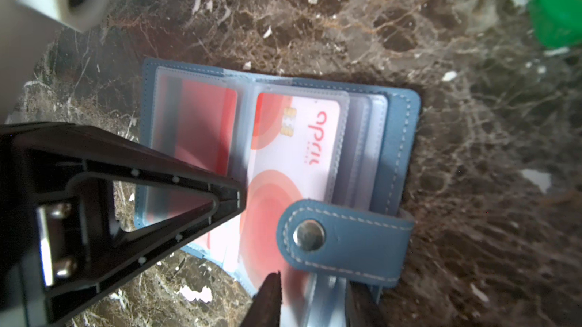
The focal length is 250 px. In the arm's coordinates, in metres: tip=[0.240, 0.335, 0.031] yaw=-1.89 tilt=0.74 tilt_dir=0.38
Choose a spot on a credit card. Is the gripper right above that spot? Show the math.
Credit card: at (285, 152)
Where the gripper would land: (312, 283)
Error right in the picture ≈ -0.020 m
Error up in the picture ≈ 0.048 m
Picture right, in the arm's axes = (cos(yaw), sin(yaw)) = (cos(-1.89), sin(-1.89)) = (-0.314, -0.949)
Picture up, in the arm's axes = (-sin(yaw), cos(yaw)) = (0.949, -0.314)
Move = error right * picture right + error up * picture up = -0.020 * (-0.314, -0.949) + 0.048 * (0.949, -0.314) = (0.052, 0.004) m
Target = tip + move = (0.240, 0.335) + (0.052, 0.004) = (0.292, 0.339) m
Distance to move = sqrt(0.052^2 + 0.004^2) = 0.052 m
Lined up (within 0.02 m)? 0.052 >= 0.02, so no
